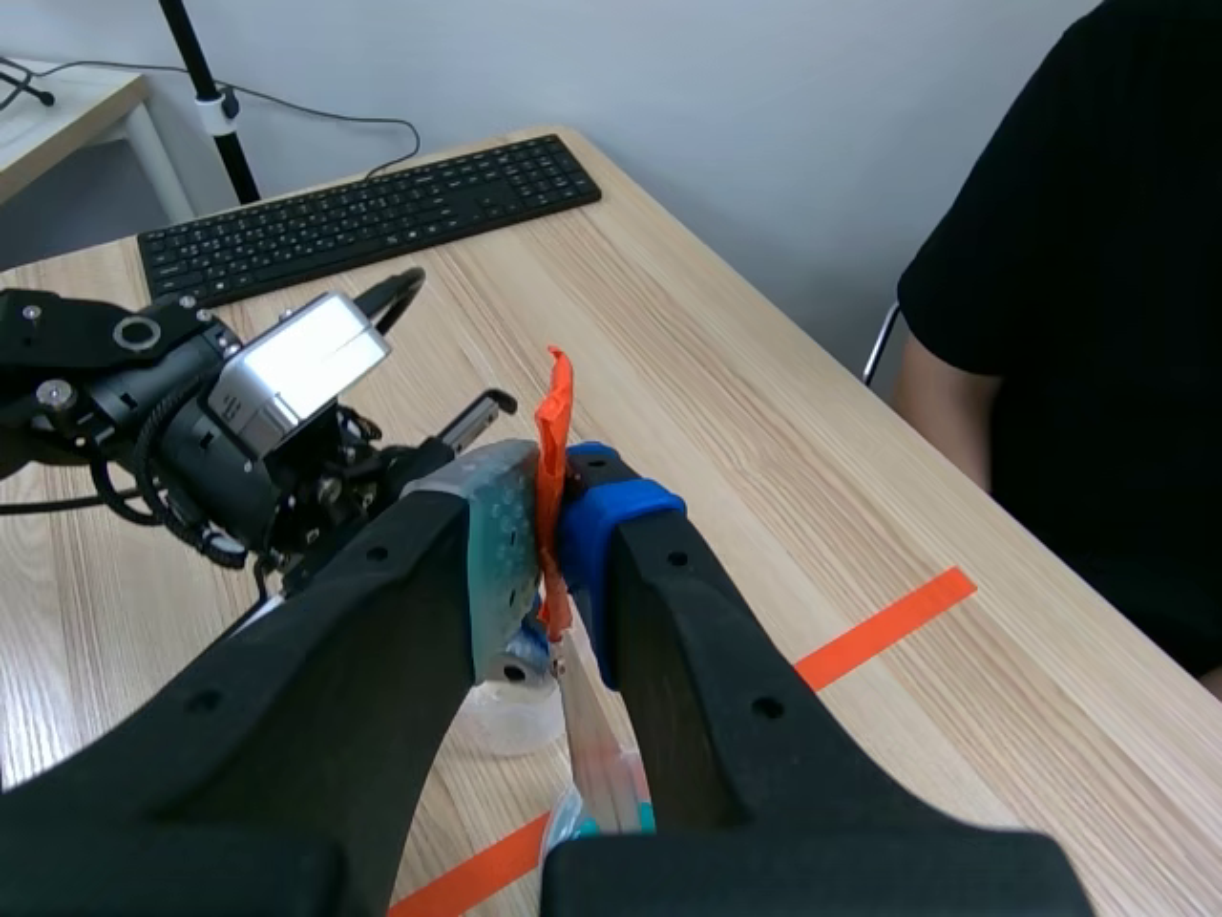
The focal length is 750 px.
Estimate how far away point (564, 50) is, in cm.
79.6
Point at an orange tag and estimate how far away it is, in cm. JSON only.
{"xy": [554, 467], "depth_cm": 12.2}
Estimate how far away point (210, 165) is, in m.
1.013
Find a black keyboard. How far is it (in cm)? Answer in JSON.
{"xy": [256, 249], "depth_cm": 67.3}
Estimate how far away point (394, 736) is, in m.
0.086
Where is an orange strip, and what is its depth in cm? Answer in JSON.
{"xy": [510, 858], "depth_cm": 37.7}
